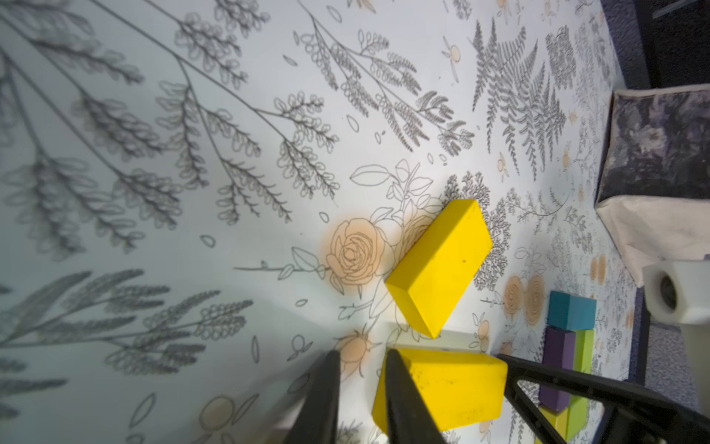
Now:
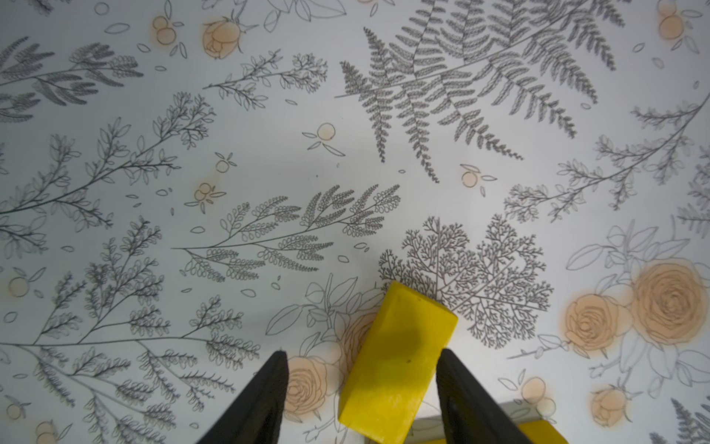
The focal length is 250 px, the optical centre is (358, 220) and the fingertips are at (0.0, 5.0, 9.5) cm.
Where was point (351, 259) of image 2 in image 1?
[434, 163]
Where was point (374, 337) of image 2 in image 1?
[445, 233]
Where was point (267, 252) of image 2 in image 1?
[384, 100]
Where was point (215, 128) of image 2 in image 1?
out of view
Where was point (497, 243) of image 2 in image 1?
[498, 216]
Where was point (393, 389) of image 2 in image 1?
[447, 283]
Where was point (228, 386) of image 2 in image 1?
[284, 210]
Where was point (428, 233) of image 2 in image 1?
[475, 182]
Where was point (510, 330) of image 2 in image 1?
[486, 280]
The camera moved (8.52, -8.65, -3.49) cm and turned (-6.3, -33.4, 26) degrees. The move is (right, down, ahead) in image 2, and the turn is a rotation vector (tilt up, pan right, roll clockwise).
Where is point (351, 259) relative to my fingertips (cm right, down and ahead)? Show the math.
In image 1: (434, 163)
Lens distortion: small
Without the rotation = (434, 163) rotated by (6.3, 33.4, -26) degrees = (593, 16)
Shift in y = 16 - 259 = -243 px
Pixels from centre = 16 - 220 = -204 px
Depth = (focal length × move down - pixels from centre × move ahead) / shift = (250 × (-8.65) - (-204) × (-3.49)) / (-243) = (-2162.5 - 711.96) / (-243) = -2874.46 / (-243) = 11.8 cm
Right of the camera = (x - centre x) × depth / focal length = (351 - 358) × 11.8 / 250 = -0.3 cm
Down from the camera = (y - centre y) × depth / focal length = (259 - 220) × 11.8 / 250 = 1.8 cm
Offset = (right, down, depth) - fingertips = (-0.3, 1.8, 11.8) - (0.0, 5.0, 9.5) = (-0.3, -3.2, 2.3) cm
Between the fingers? no
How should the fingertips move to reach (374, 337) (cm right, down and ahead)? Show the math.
In image 1: (445, 233)
Lens distortion: small
Without the rotation = (445, 233) rotated by (6.3, 33.4, -26) degrees = (666, 97)
Shift in x = 666 - 374 = 292 px
Pixels from centre = 666 - 358 = 308 px
Depth = (focal length × move right - pixels from centre × move ahead) / shift = (250 × 8.52 - 308 × (-3.49)) / 292 = (2130 - (-1074.92)) / 292 = 3204.92 / 292 = 11.0 cm
Right of the camera ≈ 0.7 cm
Down from the camera ≈ 4.8 cm
Offset = (right, down, depth) - fingertips = (0.7, 4.8, 11.0) - (0.0, 5.0, 9.5) = (0.7, -0.2, 1.5) cm
Between the fingers? maybe
